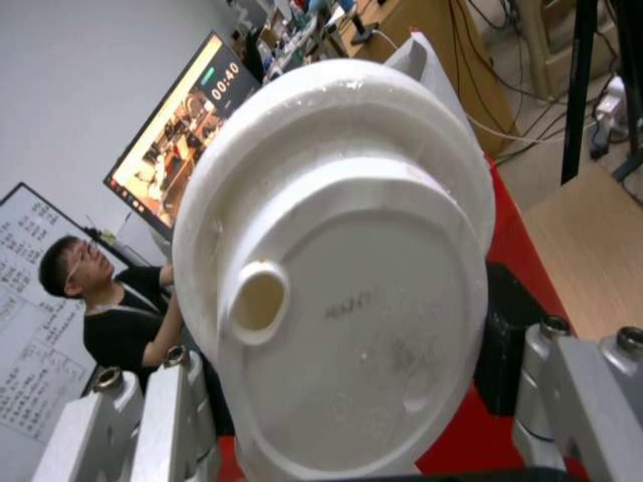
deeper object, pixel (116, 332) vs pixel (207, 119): pixel (116, 332)
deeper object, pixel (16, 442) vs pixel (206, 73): pixel (16, 442)
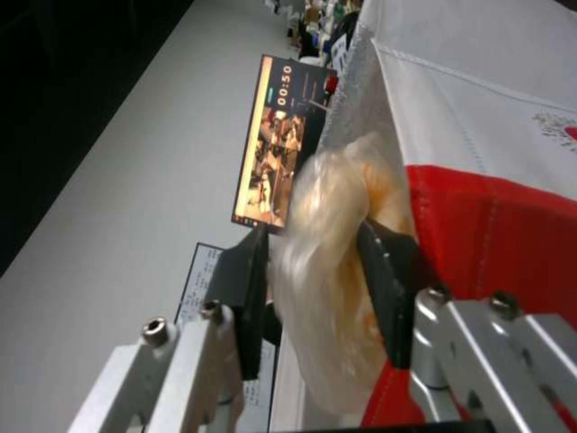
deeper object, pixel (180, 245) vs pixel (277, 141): pixel (180, 245)
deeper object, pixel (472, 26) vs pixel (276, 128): pixel (276, 128)
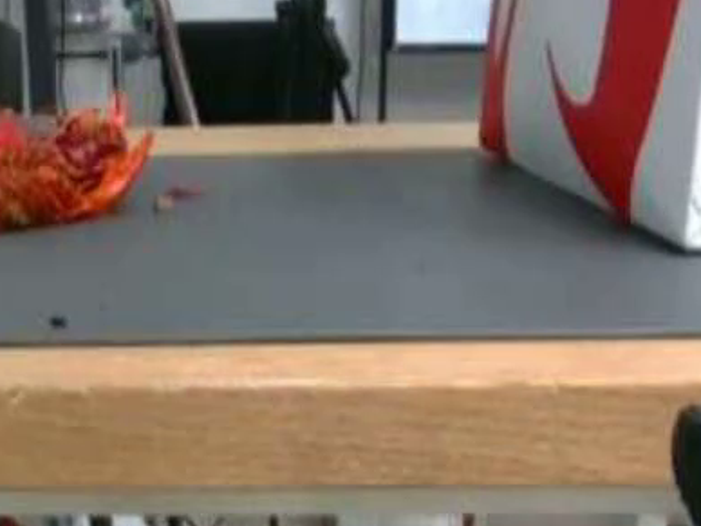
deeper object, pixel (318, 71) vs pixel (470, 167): pixel (318, 71)
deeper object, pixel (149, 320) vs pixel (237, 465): pixel (149, 320)
